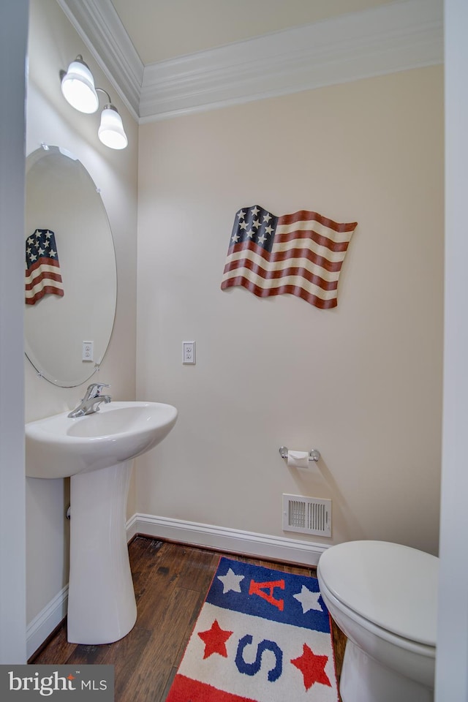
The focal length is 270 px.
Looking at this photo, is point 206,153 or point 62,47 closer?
point 62,47

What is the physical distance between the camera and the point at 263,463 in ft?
4.65

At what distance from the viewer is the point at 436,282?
123 cm

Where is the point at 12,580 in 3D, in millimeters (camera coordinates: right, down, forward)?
(-294, 304, 354)

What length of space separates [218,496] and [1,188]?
1.54m

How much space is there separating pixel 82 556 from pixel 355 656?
982 millimetres

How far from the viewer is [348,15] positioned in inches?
48.4

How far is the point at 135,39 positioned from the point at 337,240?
4.68 feet

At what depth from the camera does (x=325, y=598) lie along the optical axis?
83 centimetres

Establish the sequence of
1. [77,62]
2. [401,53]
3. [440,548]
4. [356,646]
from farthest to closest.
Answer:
[401,53] → [77,62] → [356,646] → [440,548]

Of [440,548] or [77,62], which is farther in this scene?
[77,62]

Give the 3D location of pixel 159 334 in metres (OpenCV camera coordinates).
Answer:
(-0.44, -0.10, 1.57)

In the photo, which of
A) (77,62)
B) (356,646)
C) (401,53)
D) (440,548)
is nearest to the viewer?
(440,548)

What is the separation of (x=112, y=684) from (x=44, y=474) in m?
0.61

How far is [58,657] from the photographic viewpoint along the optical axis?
37.1 inches

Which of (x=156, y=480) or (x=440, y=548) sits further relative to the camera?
(x=156, y=480)

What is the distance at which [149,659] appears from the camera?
0.94m

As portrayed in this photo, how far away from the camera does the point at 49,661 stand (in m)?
0.93

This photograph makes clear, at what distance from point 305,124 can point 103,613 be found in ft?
7.59

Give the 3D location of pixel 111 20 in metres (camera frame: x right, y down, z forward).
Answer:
(-0.56, -1.51, 1.22)

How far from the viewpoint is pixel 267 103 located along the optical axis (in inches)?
55.0

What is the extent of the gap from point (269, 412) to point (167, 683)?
1018mm

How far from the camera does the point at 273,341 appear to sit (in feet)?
4.62
